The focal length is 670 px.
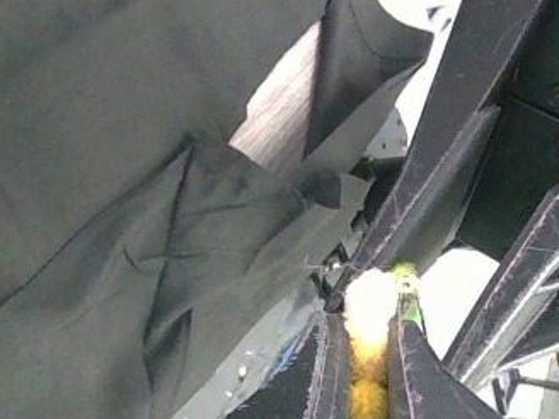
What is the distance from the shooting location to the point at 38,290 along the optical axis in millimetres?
296

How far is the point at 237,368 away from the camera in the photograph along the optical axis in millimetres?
407

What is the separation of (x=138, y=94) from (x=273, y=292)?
0.140 m

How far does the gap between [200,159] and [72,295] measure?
0.341 ft

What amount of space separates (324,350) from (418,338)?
1.8 cm

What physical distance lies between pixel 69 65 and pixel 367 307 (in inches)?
8.97

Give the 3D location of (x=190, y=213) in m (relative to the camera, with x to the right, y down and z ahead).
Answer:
(-0.045, 0.003, 0.359)

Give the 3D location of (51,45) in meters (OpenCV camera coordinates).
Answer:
(-0.099, -0.072, 0.315)

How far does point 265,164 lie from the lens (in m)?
0.444

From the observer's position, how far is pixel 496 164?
0.195 meters

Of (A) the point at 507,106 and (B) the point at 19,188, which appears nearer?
(A) the point at 507,106

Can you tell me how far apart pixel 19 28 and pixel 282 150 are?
0.196 metres

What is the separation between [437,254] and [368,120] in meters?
0.295

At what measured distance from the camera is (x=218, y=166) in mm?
370

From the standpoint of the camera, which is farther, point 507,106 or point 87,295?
point 87,295

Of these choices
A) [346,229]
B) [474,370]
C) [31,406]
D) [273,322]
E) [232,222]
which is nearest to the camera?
[474,370]

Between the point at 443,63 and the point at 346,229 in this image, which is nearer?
the point at 443,63

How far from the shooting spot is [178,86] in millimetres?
378

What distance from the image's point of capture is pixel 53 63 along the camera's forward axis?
1.033ft

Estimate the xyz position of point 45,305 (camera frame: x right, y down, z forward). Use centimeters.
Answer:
(-9.7, 4.1, 29.5)

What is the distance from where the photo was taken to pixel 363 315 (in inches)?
5.48

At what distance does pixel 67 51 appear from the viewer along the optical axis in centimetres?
32.1

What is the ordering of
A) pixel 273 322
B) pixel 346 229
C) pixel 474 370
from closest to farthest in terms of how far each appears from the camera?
1. pixel 474 370
2. pixel 273 322
3. pixel 346 229
